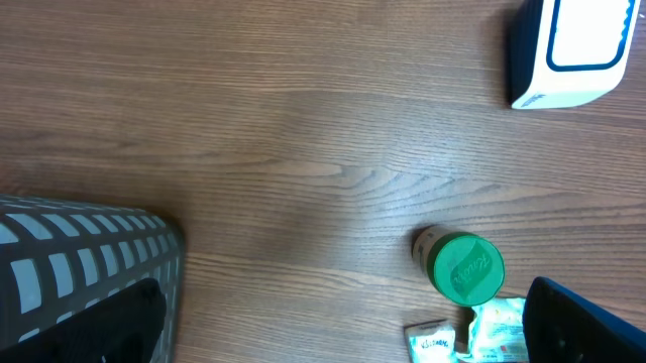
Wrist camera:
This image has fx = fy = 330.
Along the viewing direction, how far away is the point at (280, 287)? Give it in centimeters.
38.8cm
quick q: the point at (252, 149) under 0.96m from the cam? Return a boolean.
true
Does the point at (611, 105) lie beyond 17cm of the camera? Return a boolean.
true
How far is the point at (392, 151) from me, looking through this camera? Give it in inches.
15.2in
